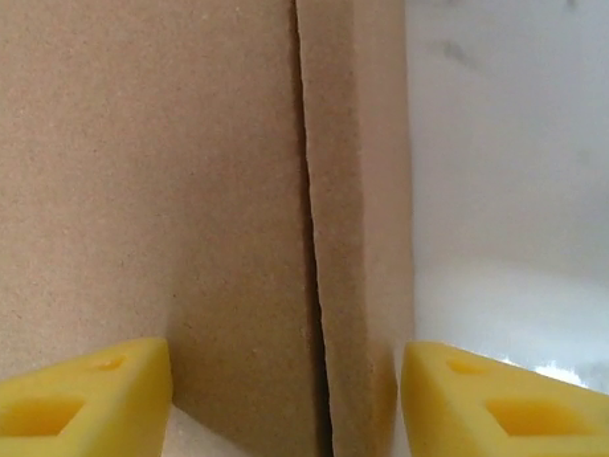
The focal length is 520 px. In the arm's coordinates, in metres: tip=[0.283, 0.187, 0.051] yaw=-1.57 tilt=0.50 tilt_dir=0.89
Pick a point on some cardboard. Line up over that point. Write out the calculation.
Cardboard: at (135, 125)
Spot straight below the gripper: (287, 364)
Gap right in the picture ≈ -0.026 m
Gap up in the picture ≈ 0.043 m
Picture right, in the arm's axes = (cos(yaw), sin(yaw)) = (cos(-1.57), sin(-1.57)) = (0.001, -1.000)
Picture up, in the arm's axes = (-sin(yaw), cos(yaw)) = (1.000, 0.001)
Move = gap right · picture right + gap up · picture up = -0.026 · (0.001, -1.000) + 0.043 · (1.000, 0.001) = (0.043, 0.026) m
Target = tip + move = (0.283, 0.187) + (0.043, 0.026) = (0.326, 0.213) m
Distance to move = √(0.043² + 0.026²) = 0.050 m
Lined up before the move (within 0.02 m)? 0.050 ≥ 0.02, so no
